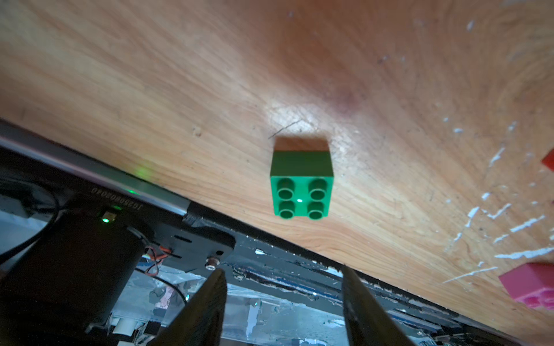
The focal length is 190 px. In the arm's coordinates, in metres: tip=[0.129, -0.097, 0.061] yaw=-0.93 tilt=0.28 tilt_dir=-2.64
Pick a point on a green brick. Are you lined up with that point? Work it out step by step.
Green brick: pixel (301, 187)
Going straight down, the gripper lands at: (283, 194)
Error right in the image ≈ 0.010 m
Error up in the image ≈ 0.028 m
Image right, in the arm's axes = (cos(yaw), sin(yaw)) = (cos(-0.93), sin(-0.93)) = (0.598, -0.802)
Image up, in the arm's axes = (-sin(yaw), cos(yaw)) = (0.802, 0.598)
Move = error right × image right + error up × image up = 0.010 × (0.598, -0.802) + 0.028 × (0.802, 0.598) = (0.028, 0.009) m
New position = tip + move = (0.129, -0.097) + (0.028, 0.009) = (0.157, -0.088) m
Distance to move = √(0.028² + 0.009²) = 0.029 m
Lined up (within 0.02 m)? 0.029 ≥ 0.02, so no
